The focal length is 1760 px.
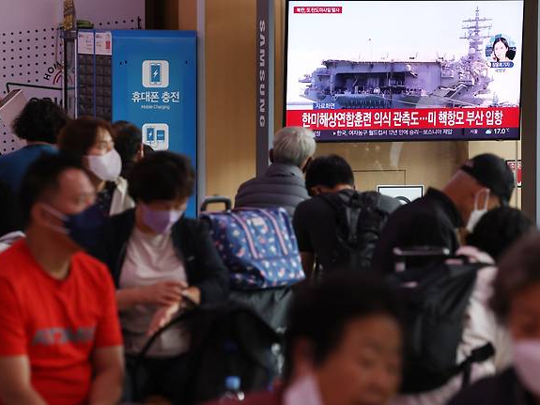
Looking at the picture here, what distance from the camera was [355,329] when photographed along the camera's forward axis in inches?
132

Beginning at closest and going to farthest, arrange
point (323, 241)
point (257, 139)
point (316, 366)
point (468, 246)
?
1. point (316, 366)
2. point (468, 246)
3. point (323, 241)
4. point (257, 139)

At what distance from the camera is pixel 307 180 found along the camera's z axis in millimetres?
9034

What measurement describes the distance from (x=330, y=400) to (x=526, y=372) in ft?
1.30

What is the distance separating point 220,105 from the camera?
46.3 feet

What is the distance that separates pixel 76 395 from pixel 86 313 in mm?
249

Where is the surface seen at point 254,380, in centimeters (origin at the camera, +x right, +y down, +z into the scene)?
(-5, 54, 531)

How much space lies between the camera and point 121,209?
25.8 ft

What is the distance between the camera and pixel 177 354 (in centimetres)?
575

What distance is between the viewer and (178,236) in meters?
6.21

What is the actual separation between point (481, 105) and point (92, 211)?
8717 millimetres

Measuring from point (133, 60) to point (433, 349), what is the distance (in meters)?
9.18

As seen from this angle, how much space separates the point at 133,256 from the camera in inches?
242

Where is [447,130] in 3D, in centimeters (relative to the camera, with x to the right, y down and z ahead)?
(137, -56, 1362)

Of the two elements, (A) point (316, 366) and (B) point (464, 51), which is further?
(B) point (464, 51)

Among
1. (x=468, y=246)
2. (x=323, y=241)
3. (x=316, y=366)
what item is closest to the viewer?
(x=316, y=366)

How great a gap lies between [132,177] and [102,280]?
1.14 m

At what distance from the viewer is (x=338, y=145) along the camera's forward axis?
1429cm

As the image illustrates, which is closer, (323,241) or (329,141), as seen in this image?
(323,241)

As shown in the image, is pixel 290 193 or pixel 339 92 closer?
pixel 290 193

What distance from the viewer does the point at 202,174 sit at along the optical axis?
46.0 ft

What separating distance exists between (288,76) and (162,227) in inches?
288

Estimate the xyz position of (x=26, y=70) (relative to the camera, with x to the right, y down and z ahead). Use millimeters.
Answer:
(-2189, -1183, 15835)
